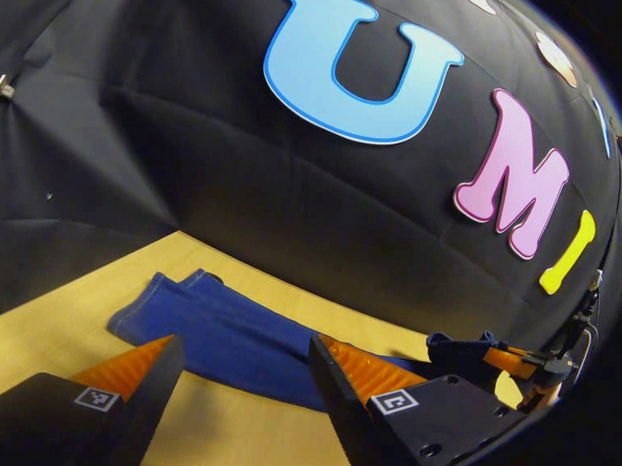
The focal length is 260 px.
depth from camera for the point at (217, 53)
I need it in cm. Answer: 31.9 cm.
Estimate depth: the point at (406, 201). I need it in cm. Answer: 44.1 cm.
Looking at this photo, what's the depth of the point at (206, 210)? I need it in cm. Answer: 50.2 cm.
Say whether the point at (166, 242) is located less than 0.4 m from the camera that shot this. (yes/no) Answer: No.
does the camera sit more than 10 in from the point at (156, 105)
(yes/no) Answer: Yes.
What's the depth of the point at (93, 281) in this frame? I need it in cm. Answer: 26.0 cm.
